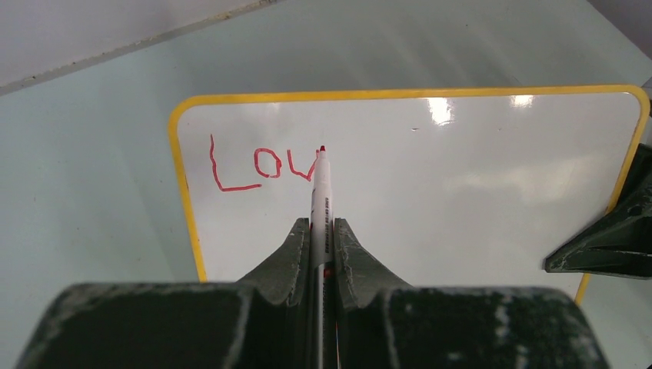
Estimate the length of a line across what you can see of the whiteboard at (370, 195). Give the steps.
Physical size ≈ 35.4 cm
Edge pixels: (182, 200), (619, 190)
Size in pixels = √((619 − 182)² + (200 − 190)²) = 437 px
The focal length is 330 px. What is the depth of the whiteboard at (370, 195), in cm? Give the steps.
Depth = focal length × physical size / size in pixels = 330 × 35.4 / 437 = 26.7 cm
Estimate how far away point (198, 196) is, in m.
0.25
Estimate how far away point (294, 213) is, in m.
0.26
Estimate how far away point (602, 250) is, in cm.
28.2
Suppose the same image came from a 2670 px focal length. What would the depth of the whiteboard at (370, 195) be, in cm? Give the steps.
Depth = focal length × physical size / size in pixels = 2670 × 35.4 / 437 = 216.3 cm
